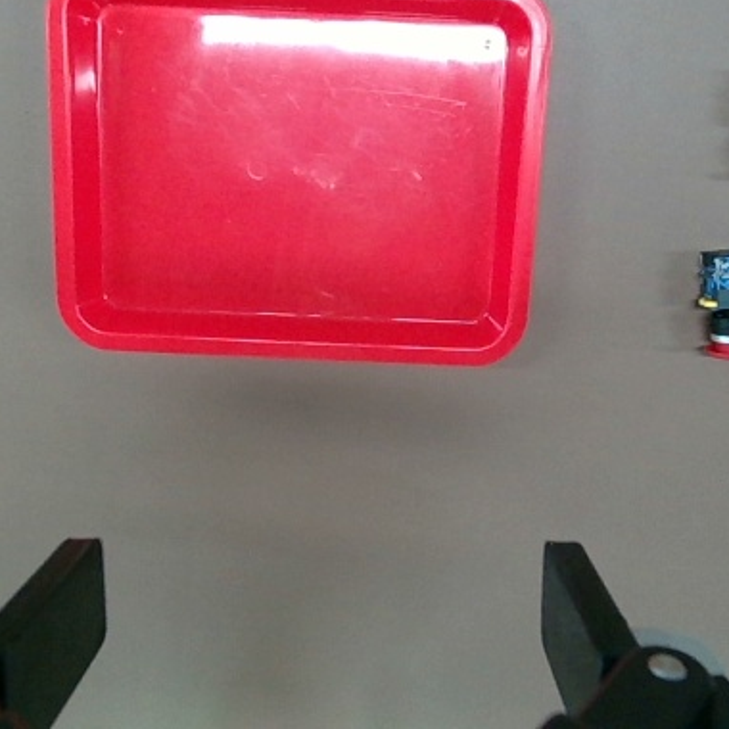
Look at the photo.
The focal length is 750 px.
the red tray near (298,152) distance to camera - 52.6 cm
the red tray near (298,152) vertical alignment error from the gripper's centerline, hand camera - 11.8 cm up
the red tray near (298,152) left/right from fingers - 4.3 cm to the left
